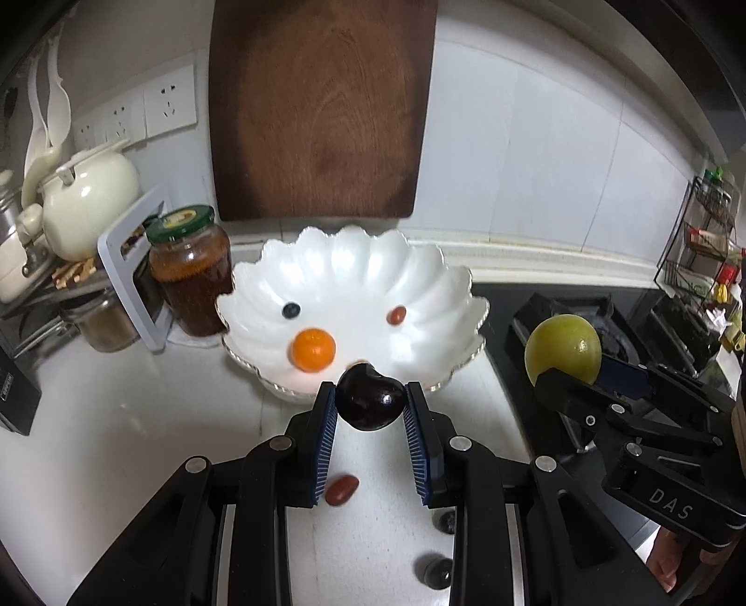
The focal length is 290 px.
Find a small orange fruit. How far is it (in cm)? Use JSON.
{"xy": [313, 350], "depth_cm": 26.8}
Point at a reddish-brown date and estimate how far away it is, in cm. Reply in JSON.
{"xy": [398, 316], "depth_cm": 33.7}
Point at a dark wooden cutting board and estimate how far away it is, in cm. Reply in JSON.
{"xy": [322, 107], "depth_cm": 26.6}
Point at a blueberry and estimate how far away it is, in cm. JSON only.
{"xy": [292, 309], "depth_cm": 33.6}
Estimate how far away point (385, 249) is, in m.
0.399
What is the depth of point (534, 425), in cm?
24.7
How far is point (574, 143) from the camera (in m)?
0.323
